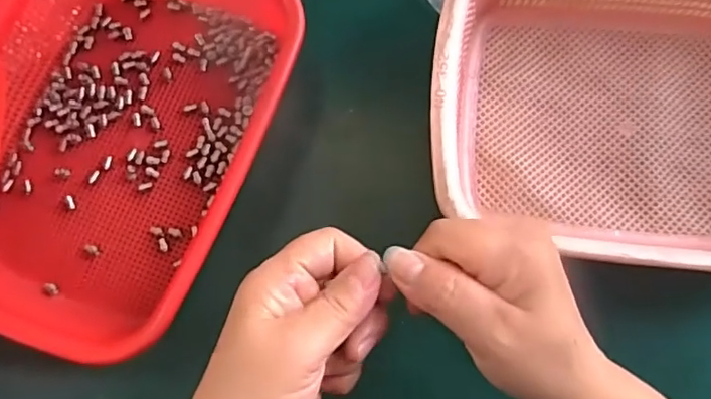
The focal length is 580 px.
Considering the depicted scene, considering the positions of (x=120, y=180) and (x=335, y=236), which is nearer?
(x=335, y=236)

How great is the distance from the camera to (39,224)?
440 millimetres

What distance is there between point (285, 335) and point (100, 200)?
25.1 centimetres

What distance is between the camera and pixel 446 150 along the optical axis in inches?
14.19

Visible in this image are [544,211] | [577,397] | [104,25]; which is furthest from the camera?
[104,25]

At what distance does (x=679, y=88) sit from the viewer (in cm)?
45.0

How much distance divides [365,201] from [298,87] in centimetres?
10.6

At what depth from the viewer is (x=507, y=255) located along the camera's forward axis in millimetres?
260

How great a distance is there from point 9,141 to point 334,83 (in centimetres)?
25.2

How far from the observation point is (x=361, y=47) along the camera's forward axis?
1.519 ft

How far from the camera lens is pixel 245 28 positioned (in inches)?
18.19

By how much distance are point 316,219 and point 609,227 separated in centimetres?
21.8

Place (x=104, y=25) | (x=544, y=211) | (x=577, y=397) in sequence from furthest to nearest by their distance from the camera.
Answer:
(x=104, y=25)
(x=544, y=211)
(x=577, y=397)

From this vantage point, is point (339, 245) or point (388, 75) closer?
point (339, 245)

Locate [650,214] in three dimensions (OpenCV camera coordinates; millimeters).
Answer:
(215, 11, 421)

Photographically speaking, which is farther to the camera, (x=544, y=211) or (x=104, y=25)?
(x=104, y=25)

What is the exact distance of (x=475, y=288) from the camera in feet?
0.848

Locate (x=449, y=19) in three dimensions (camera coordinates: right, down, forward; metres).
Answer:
(0.061, -0.117, 0.376)

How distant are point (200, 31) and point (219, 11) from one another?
0.022 metres

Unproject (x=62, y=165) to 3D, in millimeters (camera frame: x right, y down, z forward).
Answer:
(-223, -26, 447)

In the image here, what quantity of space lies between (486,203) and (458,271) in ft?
0.554

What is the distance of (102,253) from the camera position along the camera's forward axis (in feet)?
1.419

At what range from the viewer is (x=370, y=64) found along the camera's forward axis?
460mm
